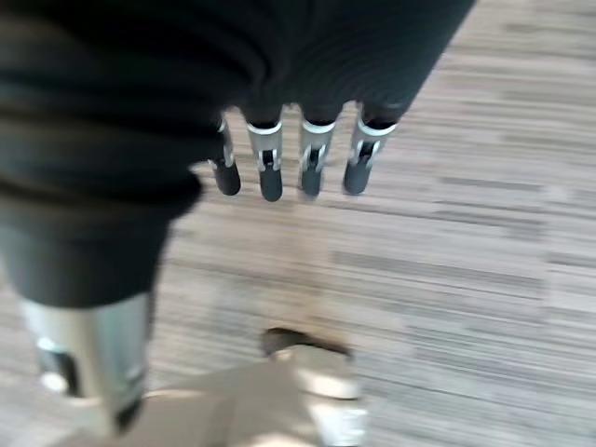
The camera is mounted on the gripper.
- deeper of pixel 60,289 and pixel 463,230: pixel 463,230
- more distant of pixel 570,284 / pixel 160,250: pixel 570,284
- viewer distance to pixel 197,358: 62 cm
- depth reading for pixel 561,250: 60 cm
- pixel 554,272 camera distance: 59 cm
